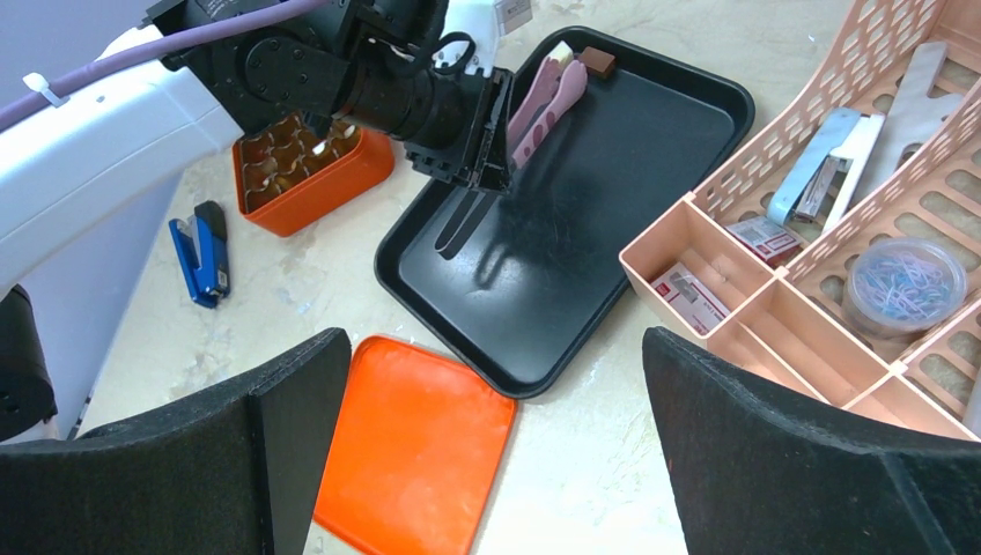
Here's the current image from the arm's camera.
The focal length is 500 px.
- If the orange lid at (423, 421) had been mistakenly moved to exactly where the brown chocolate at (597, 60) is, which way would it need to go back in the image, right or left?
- left
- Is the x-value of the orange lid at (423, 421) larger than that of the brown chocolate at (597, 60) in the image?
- no
